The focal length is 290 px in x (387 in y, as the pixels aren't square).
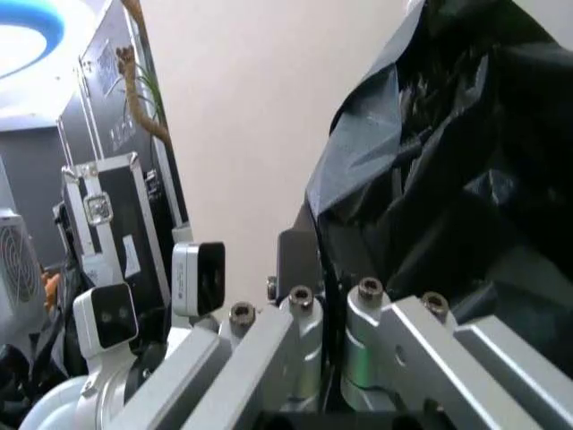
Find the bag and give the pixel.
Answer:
[447,162]

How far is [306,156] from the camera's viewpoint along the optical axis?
468 mm

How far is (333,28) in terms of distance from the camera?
1.304 ft

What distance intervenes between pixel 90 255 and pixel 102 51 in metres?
0.902

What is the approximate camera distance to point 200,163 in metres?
0.657

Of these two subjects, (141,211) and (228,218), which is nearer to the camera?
(228,218)

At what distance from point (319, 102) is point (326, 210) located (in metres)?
0.336

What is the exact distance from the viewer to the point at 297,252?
11.1 centimetres

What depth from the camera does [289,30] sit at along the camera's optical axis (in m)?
0.442

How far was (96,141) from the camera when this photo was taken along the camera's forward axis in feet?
5.878

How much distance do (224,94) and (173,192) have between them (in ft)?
2.764

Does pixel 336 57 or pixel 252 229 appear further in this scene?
pixel 252 229

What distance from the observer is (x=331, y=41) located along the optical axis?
15.88 inches

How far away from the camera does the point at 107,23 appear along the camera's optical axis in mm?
1361

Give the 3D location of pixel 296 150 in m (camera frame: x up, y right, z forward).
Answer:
(0.081, 0.024, 0.480)

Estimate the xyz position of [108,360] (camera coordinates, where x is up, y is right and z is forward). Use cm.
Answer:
(-9.3, -14.9, 24.9)

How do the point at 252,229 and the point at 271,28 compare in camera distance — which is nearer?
the point at 271,28

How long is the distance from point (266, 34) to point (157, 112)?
0.835 meters
